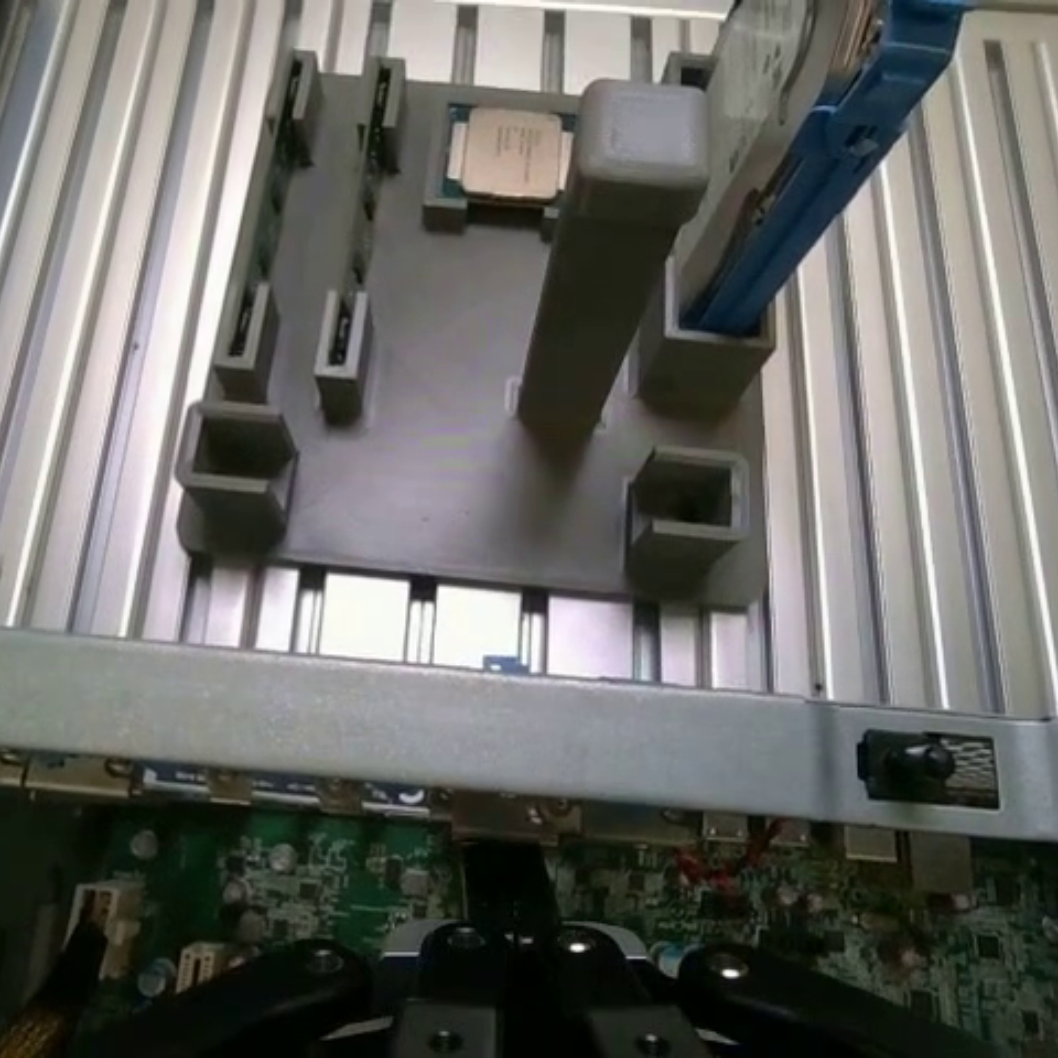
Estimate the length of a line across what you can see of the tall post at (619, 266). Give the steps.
Actual size ≈ 2.9 cm
Endpoints: (550, 251), (659, 275)
Apparent size = sqrt((659 - 550)^2 + (275 - 251)^2) = 112 px
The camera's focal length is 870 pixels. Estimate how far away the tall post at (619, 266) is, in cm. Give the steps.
Distance from the camera = focal length * actual size / apparent size = 870 * 2.9 / 112 = 22.5 cm
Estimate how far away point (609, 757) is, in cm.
12.0
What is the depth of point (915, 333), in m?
0.35
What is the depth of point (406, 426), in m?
0.32
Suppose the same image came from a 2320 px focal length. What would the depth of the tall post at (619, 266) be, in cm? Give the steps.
Distance from the camera = focal length * actual size / apparent size = 2320 * 2.9 / 112 = 60.1 cm
